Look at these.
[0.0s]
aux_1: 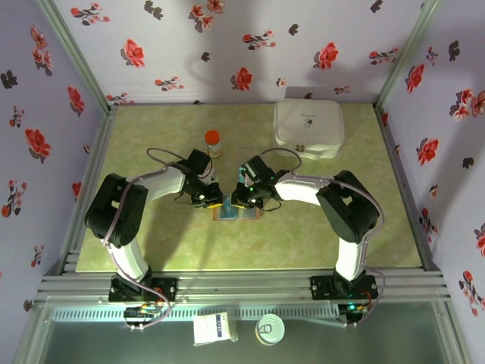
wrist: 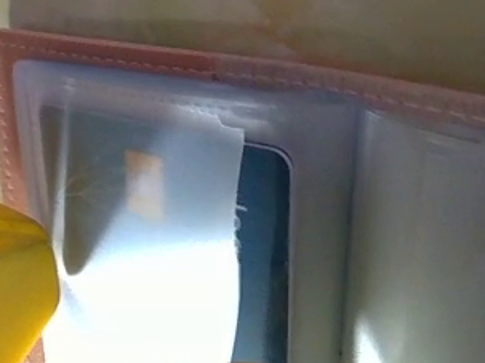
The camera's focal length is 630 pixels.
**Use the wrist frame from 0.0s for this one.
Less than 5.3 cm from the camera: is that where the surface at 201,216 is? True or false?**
False.

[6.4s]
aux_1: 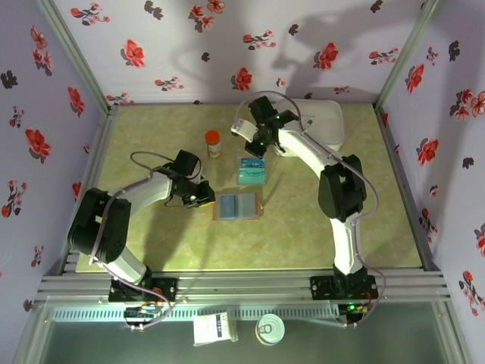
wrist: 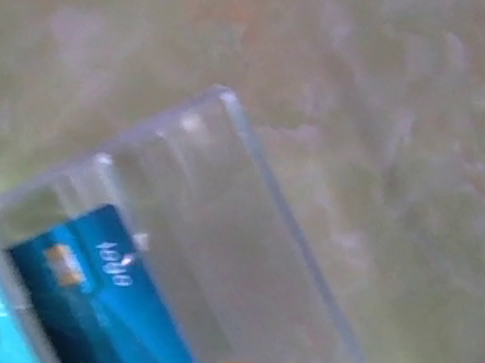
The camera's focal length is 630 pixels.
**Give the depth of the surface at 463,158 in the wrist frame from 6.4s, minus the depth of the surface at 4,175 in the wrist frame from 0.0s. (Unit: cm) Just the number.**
8.5

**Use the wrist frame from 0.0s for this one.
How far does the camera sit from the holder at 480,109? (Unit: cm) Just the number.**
7.9

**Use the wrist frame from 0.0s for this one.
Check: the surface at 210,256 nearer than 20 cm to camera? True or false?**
True.

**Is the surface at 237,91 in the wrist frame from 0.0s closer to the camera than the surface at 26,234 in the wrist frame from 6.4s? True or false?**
True.

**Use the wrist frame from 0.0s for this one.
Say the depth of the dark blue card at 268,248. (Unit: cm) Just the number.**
10.0

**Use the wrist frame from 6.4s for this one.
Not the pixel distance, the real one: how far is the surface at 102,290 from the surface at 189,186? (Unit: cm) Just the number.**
5.9

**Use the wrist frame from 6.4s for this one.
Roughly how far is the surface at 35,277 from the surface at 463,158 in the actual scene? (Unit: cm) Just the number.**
15.2

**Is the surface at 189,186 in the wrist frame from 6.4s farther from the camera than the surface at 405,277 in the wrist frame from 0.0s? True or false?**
True.

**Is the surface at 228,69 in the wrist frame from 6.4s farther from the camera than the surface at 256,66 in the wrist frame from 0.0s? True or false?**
True.

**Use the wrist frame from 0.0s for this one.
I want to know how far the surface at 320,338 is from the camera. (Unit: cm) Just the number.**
10.1

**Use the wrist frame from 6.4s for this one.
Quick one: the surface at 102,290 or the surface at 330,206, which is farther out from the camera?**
surface at 330,206

